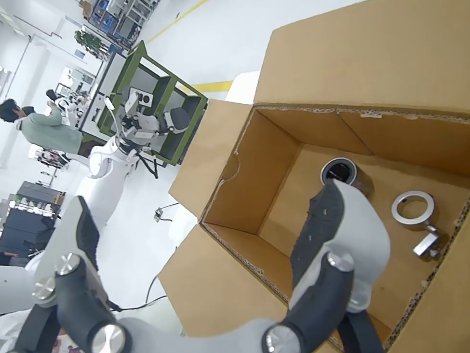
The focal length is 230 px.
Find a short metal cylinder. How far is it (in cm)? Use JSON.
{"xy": [342, 169], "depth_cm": 33.7}
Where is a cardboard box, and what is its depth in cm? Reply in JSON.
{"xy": [404, 84], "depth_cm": 20.8}
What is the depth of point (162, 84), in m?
1.84
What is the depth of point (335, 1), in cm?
132.5
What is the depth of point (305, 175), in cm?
44.9
